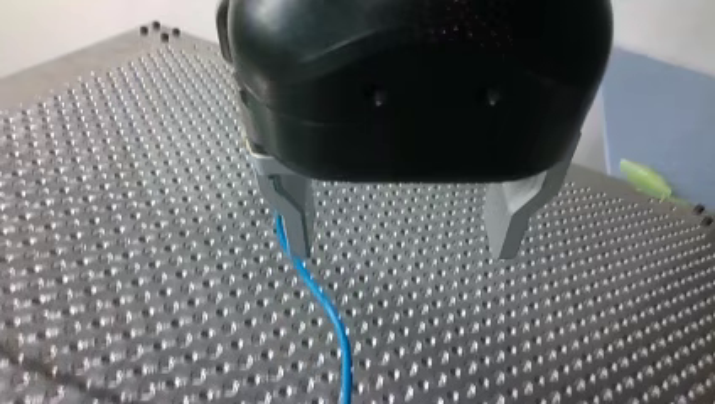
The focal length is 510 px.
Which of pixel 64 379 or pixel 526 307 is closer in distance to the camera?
pixel 64 379

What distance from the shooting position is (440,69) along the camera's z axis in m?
0.077

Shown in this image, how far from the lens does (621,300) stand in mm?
460

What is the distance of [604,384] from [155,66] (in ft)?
1.863

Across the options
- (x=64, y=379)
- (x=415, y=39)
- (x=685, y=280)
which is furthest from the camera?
(x=685, y=280)

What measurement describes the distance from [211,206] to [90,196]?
0.090 m

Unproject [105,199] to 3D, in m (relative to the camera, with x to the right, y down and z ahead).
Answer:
(-0.202, -0.014, 0.403)

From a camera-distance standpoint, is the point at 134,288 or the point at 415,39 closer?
the point at 415,39

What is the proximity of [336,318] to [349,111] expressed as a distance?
0.290 meters

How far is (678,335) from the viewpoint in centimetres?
44.3

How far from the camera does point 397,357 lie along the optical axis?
346mm

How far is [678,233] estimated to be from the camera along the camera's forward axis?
0.597m

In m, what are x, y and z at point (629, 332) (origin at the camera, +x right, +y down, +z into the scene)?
(0.221, 0.095, 0.427)

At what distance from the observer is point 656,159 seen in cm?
78.4

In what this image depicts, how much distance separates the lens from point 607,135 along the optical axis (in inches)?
31.92

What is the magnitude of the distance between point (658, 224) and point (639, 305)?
0.597ft

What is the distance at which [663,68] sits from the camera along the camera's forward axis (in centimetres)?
104.0

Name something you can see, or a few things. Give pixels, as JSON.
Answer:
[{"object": "blue cable", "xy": [326, 310]}]
